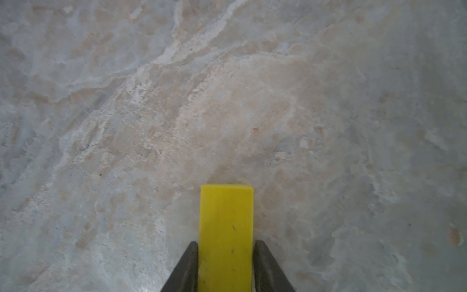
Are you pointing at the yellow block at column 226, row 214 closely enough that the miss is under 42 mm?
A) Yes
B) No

A

